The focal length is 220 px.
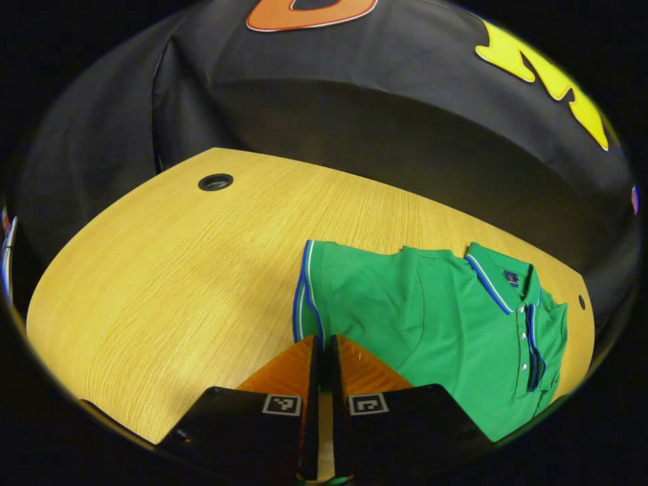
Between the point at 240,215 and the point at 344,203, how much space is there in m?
0.121

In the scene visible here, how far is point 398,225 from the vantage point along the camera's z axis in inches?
9.60

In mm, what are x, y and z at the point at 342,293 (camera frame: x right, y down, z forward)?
(15, 46, 165)

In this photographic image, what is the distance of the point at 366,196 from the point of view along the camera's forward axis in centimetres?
27.8

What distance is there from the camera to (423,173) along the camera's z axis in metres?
0.290

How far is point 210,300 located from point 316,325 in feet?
0.259

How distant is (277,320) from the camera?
13.4 cm

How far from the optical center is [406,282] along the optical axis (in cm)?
18.0

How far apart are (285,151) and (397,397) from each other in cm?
38.6

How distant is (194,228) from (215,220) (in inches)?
0.95

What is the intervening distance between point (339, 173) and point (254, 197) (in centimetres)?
14.6

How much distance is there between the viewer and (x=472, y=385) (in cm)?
10.8

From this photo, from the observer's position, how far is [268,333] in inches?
4.96

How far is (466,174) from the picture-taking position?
26.0cm

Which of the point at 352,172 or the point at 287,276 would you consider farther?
the point at 352,172

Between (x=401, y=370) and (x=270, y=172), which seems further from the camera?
(x=270, y=172)

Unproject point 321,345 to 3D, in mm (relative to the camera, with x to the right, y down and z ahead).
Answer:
(-2, 77, 129)

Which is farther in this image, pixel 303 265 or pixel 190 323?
pixel 303 265

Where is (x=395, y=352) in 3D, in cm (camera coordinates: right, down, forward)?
(5.3, 9.1, 13.4)

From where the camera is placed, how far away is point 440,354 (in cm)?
13.2

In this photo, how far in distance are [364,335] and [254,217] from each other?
6.33 inches

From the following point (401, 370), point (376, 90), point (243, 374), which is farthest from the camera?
point (376, 90)

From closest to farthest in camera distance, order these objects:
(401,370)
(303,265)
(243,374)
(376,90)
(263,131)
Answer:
(243,374) → (401,370) → (303,265) → (376,90) → (263,131)
